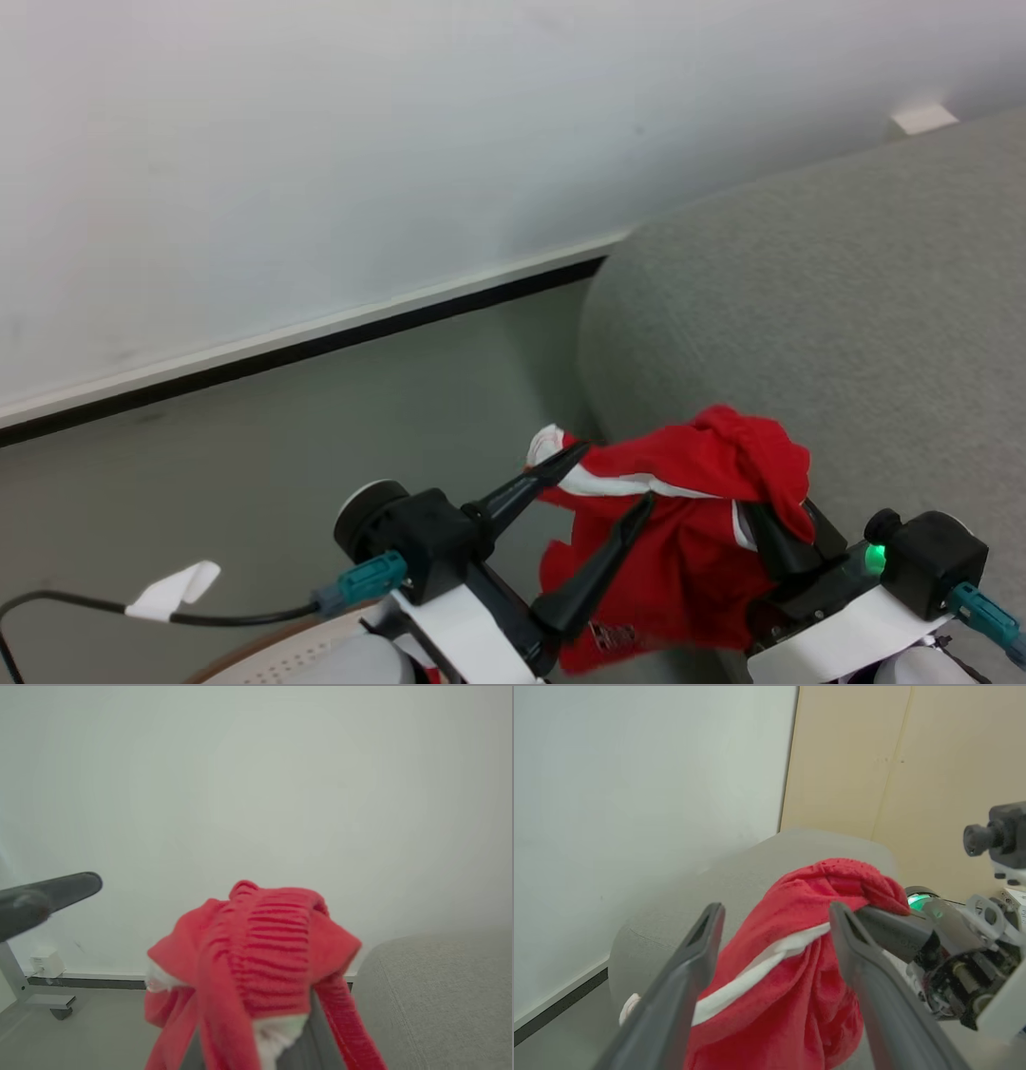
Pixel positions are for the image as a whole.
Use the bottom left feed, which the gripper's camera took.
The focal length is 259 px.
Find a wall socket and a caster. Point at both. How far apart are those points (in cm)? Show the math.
Wall socket: at (48, 963), depth ≈ 88.1 cm
Caster: at (51, 1000), depth ≈ 79.5 cm
Gap in the image plane ≈ 12.8 cm
Depth gap = 88.1 - 79.5 = 8.6 cm
Total distance = sqrt(gap in the image plane^2 + depth gap^2) = sqrt(12.8^2 + 8.6^2) = 15.4 cm
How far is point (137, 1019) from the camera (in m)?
0.789
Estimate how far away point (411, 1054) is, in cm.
28.4
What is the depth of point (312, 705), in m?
0.538
